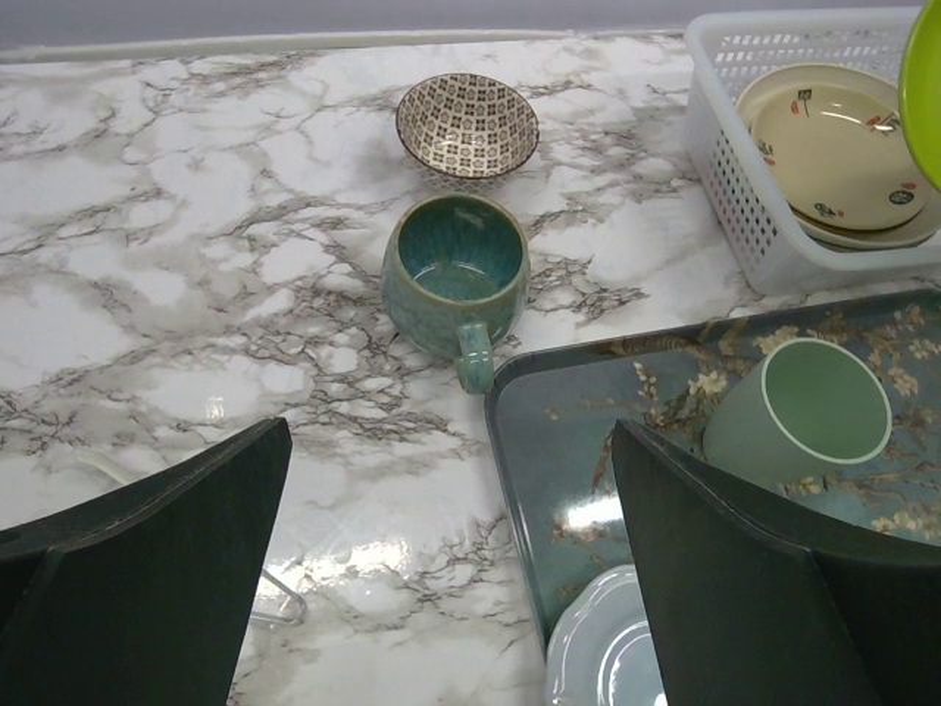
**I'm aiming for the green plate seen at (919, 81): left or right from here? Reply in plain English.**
Relative to my fingers, the green plate seen at (919, 81) is on my right.

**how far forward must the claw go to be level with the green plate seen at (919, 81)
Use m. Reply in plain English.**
The green plate seen at (919, 81) lies ahead of the gripper tips, along the gripper axis, by 0.249 m.

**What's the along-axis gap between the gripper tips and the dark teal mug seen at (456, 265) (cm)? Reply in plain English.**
In the pointing direction, the distance still to close between the jaws and the dark teal mug seen at (456, 265) is 27.2 cm.

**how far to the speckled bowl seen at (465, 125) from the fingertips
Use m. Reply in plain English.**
Right now, the speckled bowl seen at (465, 125) is 0.427 m from the gripper tips.

